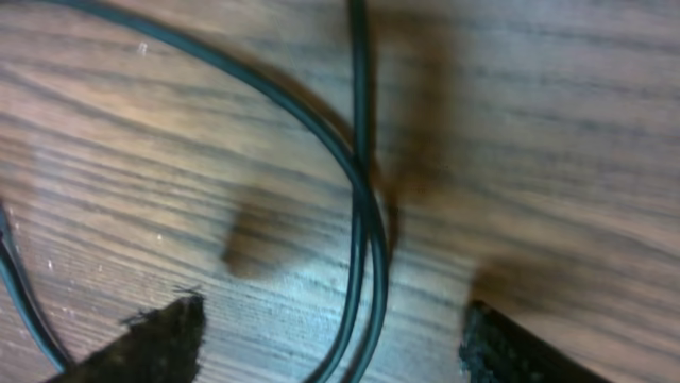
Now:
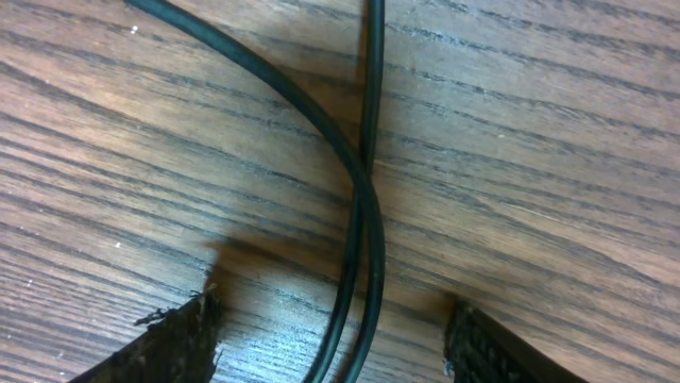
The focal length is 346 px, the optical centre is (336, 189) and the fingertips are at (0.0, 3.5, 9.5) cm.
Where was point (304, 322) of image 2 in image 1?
[324, 302]
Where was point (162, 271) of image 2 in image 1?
[198, 259]
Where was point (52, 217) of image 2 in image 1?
[107, 215]
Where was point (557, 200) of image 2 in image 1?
[577, 185]
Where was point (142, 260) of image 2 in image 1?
[181, 249]
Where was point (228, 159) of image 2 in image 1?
[239, 159]
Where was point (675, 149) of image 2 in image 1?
out of view
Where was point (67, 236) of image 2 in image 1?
[121, 231]
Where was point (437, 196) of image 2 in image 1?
[442, 185]
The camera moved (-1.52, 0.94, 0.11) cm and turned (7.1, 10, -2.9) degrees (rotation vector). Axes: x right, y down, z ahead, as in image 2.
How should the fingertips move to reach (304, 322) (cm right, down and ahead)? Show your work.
In image 1: (324, 302)
Lens distortion: small
Without the rotation = (324, 302) rotated by (-7.1, -10, 2.9) degrees = (253, 353)
Disparity in x = 253 - 304 = -51 px
Pixels from centre = 253 - 336 = -83 px
Depth = (focal length * move right - pixels from centre * move ahead) / disparity = (346 * (-1.52) - (-83) * 0.11) / (-51) = (-525.92 - (-9.13)) / (-51) = -516.79 / (-51) = 10.1 cm
Right of the camera = (x - centre x) * depth / focal length = (304 - 336) * 10.1 / 346 = -0.9 cm
Down from the camera = (y - centre y) * depth / focal length = (322 - 189) * 10.1 / 346 = 3.9 cm
Offset = (right, down, depth) - fingertips = (-0.9, 3.9, 10.1) - (0.0, 3.5, 9.5) = (-0.9, 0.4, 0.6) cm
Is that point where the fingertips would close? yes
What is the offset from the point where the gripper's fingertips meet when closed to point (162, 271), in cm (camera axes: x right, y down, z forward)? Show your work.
In image 1: (198, 259)
Lens distortion: small
Without the rotation = (198, 259) rotated by (-7.1, -10, 2.9) degrees = (110, 304)
Disparity in x = 110 - 162 = -52 px
Pixels from centre = 110 - 336 = -226 px
Depth = (focal length * move right - pixels from centre * move ahead) / disparity = (346 * (-1.52) - (-226) * 0.11) / (-52) = (-525.92 - (-24.86)) / (-52) = -501.06 / (-52) = 9.6 cm
Right of the camera = (x - centre x) * depth / focal length = (162 - 336) * 9.6 / 346 = -4.8 cm
Down from the camera = (y - centre y) * depth / focal length = (271 - 189) * 9.6 / 346 = 2.3 cm
Offset = (right, down, depth) - fingertips = (-4.8, 2.3, 9.6) - (0.0, 3.5, 9.5) = (-4.8, -1.2, 0.1) cm
Is that point where the fingertips would close? maybe
